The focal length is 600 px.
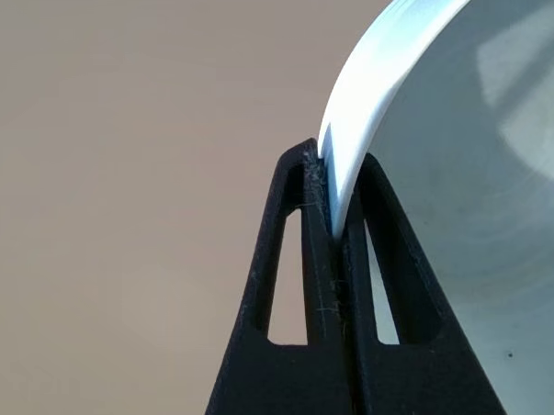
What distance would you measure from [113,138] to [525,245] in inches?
7.48

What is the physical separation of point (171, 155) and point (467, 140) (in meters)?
0.158

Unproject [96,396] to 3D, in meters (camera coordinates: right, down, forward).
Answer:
(-0.080, 0.083, 0.263)

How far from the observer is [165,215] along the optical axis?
28.8cm

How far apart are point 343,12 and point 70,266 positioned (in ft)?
0.680

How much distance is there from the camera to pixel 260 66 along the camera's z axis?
1.050ft

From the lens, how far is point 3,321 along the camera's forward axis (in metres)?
0.256

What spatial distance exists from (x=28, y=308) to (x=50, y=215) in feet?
0.139

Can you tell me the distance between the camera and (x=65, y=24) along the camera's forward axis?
0.944ft

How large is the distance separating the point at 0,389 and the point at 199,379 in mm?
86

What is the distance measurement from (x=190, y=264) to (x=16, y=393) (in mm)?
93

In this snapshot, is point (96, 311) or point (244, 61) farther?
point (244, 61)

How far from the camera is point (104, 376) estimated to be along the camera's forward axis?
26.6cm

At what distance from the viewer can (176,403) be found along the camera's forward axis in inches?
10.82

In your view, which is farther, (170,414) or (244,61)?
(244,61)

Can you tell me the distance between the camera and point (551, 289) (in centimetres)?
19.6

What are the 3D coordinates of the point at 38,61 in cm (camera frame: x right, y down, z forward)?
(-11.4, -6.9, 28.0)

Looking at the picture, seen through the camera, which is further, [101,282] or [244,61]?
[244,61]

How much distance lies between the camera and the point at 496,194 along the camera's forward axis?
19.1cm

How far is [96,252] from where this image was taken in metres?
0.274

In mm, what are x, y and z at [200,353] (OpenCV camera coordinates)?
(-36, 69, 282)
